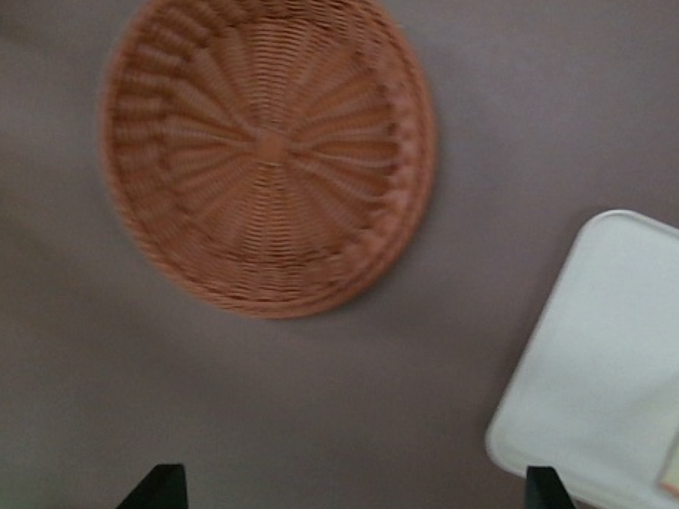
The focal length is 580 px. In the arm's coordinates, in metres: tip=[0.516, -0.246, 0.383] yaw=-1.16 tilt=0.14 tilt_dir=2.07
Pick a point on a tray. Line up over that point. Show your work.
Tray: at (623, 324)
Spot straight below the gripper: (445, 273)
Offset right in the image ≈ 0.160 m
Offset up in the image ≈ -0.045 m
Image right, in the arm's axes = (cos(yaw), sin(yaw)) = (cos(-1.16), sin(-1.16)) = (0.399, -0.917)
Image up, in the arm's axes = (-sin(yaw), cos(yaw)) = (0.917, 0.399)
Move = offset right · image right + offset up · image up = 0.160 · (0.399, -0.917) + (-0.045) · (0.917, 0.399) = (0.023, -0.165) m
Target = tip + move = (0.516, -0.246) + (0.023, -0.165) = (0.539, -0.411) m
Distance to move = √(0.023² + (-0.165)²) = 0.167 m
Lined up to begin with (within 0.02 m)? 0.167 ≥ 0.02, so no
